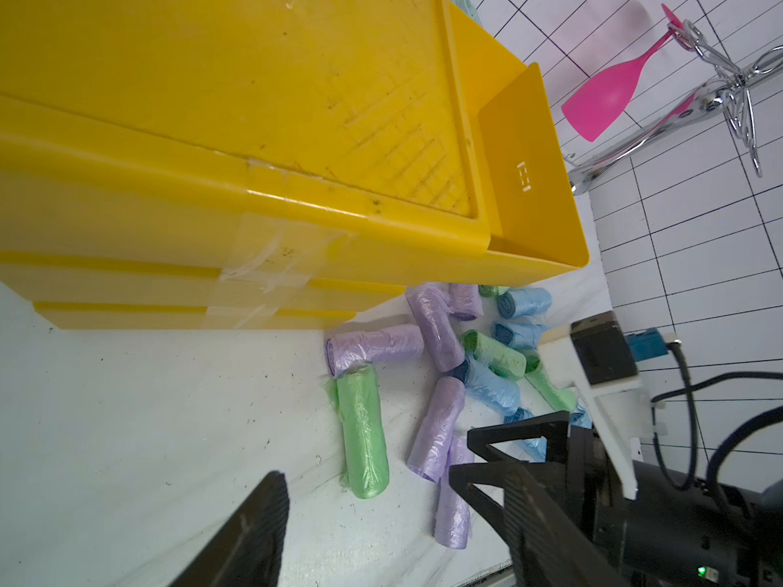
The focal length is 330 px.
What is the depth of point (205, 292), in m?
0.190
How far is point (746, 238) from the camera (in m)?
0.621
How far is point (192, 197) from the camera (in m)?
0.102
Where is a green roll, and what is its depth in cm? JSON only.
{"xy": [357, 385], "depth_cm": 32.0}
